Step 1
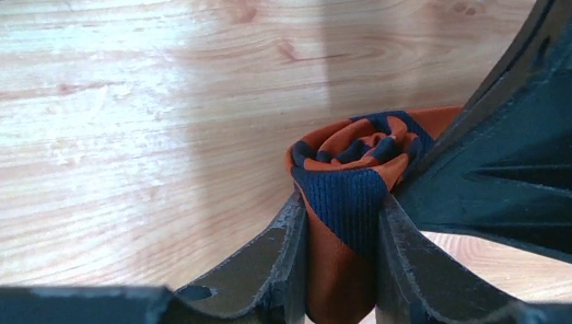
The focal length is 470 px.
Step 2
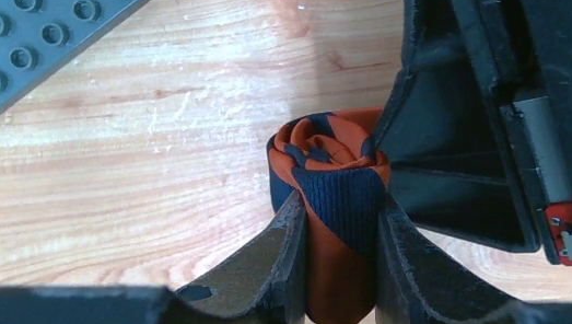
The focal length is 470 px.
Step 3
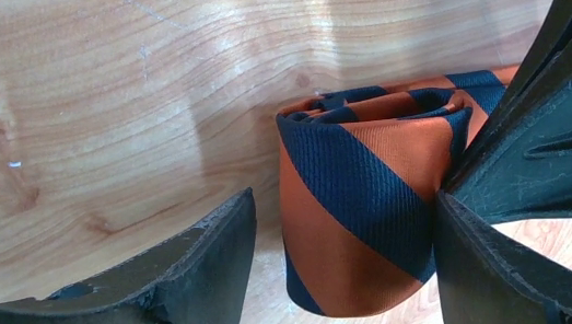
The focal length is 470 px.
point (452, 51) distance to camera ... 19.8 cm
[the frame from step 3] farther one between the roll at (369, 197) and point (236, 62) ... point (236, 62)
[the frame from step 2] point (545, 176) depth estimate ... 10.6 cm
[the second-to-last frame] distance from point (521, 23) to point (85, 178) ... 18.8 cm
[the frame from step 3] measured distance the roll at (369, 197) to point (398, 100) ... 3.8 cm
